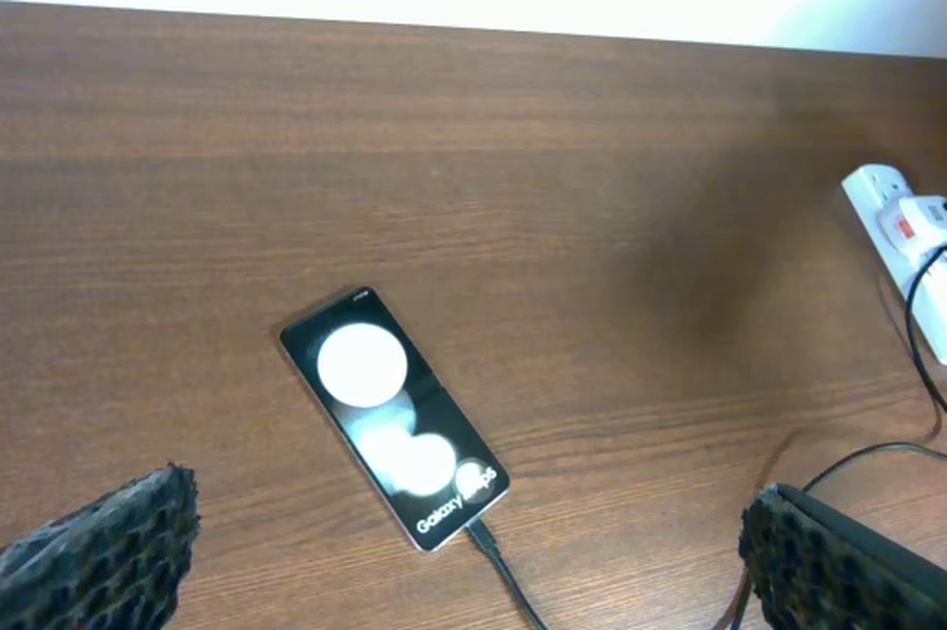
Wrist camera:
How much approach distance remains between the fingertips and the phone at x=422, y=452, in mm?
221 mm
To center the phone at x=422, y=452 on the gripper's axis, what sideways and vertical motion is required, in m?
left: 0.038 m, down: 0.176 m
